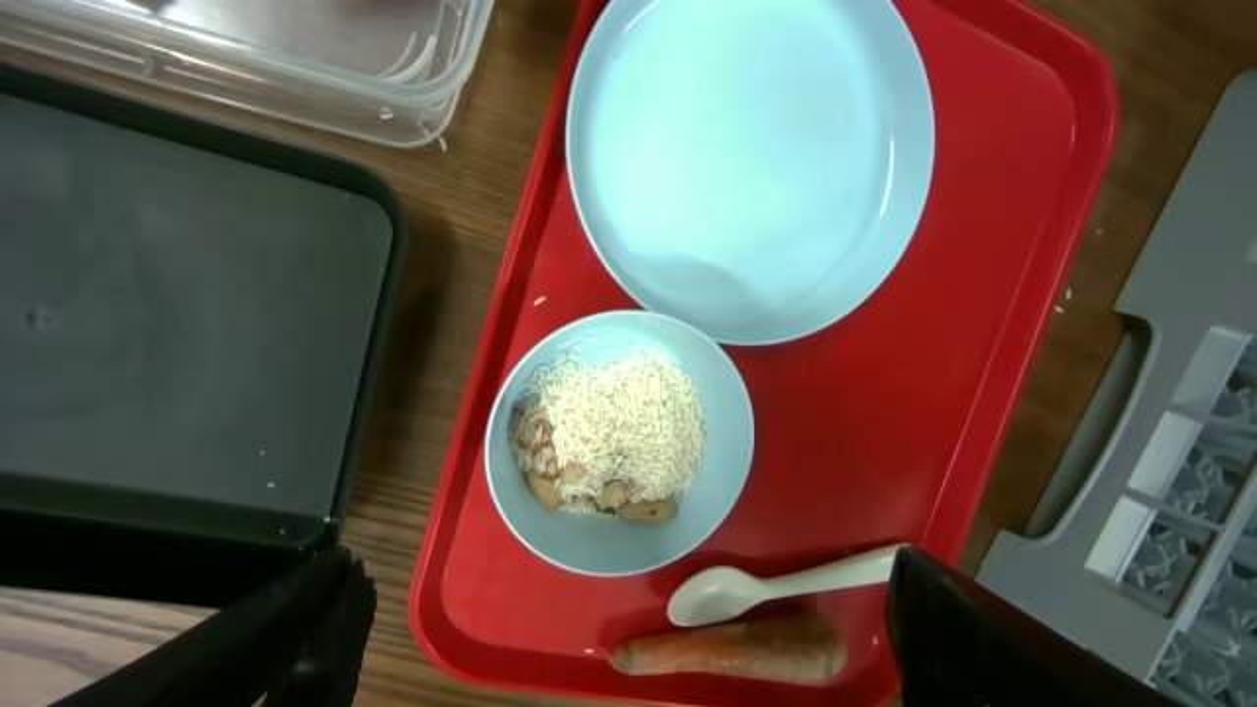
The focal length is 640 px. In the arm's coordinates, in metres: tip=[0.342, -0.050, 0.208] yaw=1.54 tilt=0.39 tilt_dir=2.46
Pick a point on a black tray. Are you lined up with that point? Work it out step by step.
Black tray: pixel (142, 527)
Where the gripper would land: (523, 370)
Error right in the picture: about -0.165 m
Error up in the picture: about -0.069 m
Picture right, in the arm's axes = (cos(yaw), sin(yaw)) = (cos(1.54), sin(1.54)) = (0.031, 1.000)
Picture up, in the arm's axes = (-sin(yaw), cos(yaw)) = (-1.000, 0.031)
Move = error right * picture right + error up * picture up = -0.165 * (0.031, 1.000) + (-0.069) * (-1.000, 0.031) = (0.064, -0.167) m
Target = tip + move = (0.342, -0.050) + (0.064, -0.167) = (0.406, -0.217) m
Length of the move = sqrt(0.064^2 + (-0.167)^2) = 0.179 m
Lined up (within 0.02 m)? 0.179 >= 0.02, so no
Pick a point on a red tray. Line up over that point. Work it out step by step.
Red tray: pixel (884, 395)
Where the gripper would land: (523, 370)
Error right in the picture: about 0.202 m
Error up in the picture: about -0.026 m
Picture right, in the arm's axes = (cos(yaw), sin(yaw)) = (cos(1.54), sin(1.54)) = (0.031, 1.000)
Picture up, in the arm's axes = (-sin(yaw), cos(yaw)) = (-1.000, 0.031)
Move = error right * picture right + error up * picture up = 0.202 * (0.031, 1.000) + (-0.026) * (-1.000, 0.031) = (0.032, 0.201) m
Target = tip + move = (0.342, -0.050) + (0.032, 0.201) = (0.374, 0.151) m
Length of the move = sqrt(0.032^2 + 0.201^2) = 0.204 m
Lined up already (within 0.02 m)? 0.204 >= 0.02, so no
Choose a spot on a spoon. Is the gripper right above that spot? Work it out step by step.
Spoon: pixel (721, 590)
Where the gripper would land: (523, 370)
Error right in the picture: about 0.104 m
Error up in the picture: about -0.127 m
Picture right, in the arm's axes = (cos(yaw), sin(yaw)) = (cos(1.54), sin(1.54)) = (0.031, 1.000)
Picture up, in the arm's axes = (-sin(yaw), cos(yaw)) = (-1.000, 0.031)
Move = error right * picture right + error up * picture up = 0.104 * (0.031, 1.000) + (-0.127) * (-1.000, 0.031) = (0.130, 0.100) m
Target = tip + move = (0.342, -0.050) + (0.130, 0.100) = (0.472, 0.050) m
Length of the move = sqrt(0.130^2 + 0.100^2) = 0.164 m
Lined up (within 0.02 m)? 0.164 >= 0.02, so no
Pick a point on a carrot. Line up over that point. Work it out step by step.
Carrot: pixel (788, 649)
Where the gripper would land: (523, 370)
Error right in the picture: about 0.140 m
Error up in the picture: about -0.160 m
Picture right, in the arm's axes = (cos(yaw), sin(yaw)) = (cos(1.54), sin(1.54)) = (0.031, 1.000)
Picture up, in the arm's axes = (-sin(yaw), cos(yaw)) = (-1.000, 0.031)
Move = error right * picture right + error up * picture up = 0.140 * (0.031, 1.000) + (-0.160) * (-1.000, 0.031) = (0.164, 0.135) m
Target = tip + move = (0.342, -0.050) + (0.164, 0.135) = (0.506, 0.085) m
Length of the move = sqrt(0.164^2 + 0.135^2) = 0.212 m
Lined up already (within 0.02 m)? 0.212 >= 0.02, so no
